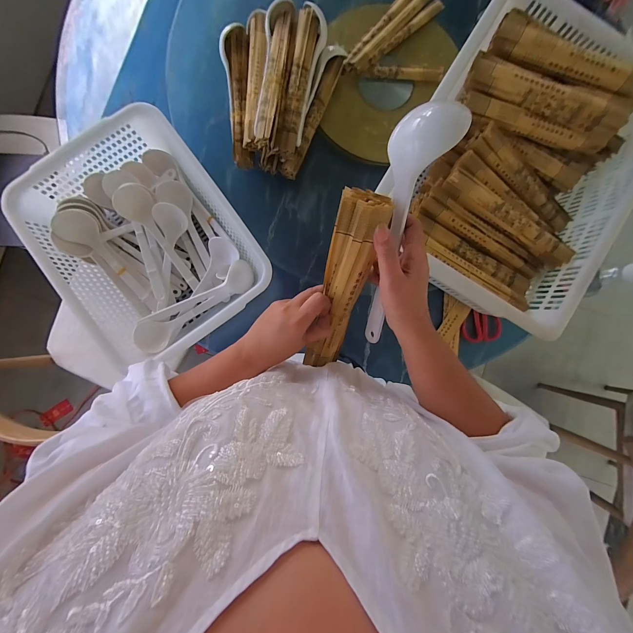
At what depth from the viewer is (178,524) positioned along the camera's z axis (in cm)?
17.0

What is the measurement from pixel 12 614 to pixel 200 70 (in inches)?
34.89

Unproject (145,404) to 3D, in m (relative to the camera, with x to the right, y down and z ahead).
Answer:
(-0.196, 0.101, 0.328)

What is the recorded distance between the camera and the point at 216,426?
0.776 ft

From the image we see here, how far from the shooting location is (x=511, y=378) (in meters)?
1.48

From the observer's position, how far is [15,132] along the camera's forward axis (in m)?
1.03

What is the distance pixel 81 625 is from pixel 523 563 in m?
0.25

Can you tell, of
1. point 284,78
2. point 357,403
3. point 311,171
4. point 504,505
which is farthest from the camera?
point 311,171

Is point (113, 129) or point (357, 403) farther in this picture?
point (113, 129)

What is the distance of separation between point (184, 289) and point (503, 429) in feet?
2.07

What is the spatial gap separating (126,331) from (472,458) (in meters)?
0.62

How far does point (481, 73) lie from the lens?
0.50 meters

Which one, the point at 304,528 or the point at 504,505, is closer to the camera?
the point at 304,528

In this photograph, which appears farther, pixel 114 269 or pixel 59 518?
pixel 114 269

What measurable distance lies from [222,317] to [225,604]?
1.463 feet

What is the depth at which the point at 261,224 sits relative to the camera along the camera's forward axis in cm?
65.9

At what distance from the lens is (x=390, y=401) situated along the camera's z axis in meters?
0.32

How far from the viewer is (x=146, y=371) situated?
0.35m

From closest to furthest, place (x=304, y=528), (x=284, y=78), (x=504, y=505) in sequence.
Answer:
(x=304, y=528), (x=504, y=505), (x=284, y=78)

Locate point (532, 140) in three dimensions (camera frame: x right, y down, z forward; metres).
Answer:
(0.417, -0.339, 0.550)

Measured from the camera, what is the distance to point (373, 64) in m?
0.64

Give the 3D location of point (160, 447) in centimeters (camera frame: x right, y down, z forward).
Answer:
(-11.9, 10.0, 21.8)

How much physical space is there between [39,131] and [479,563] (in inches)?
66.21
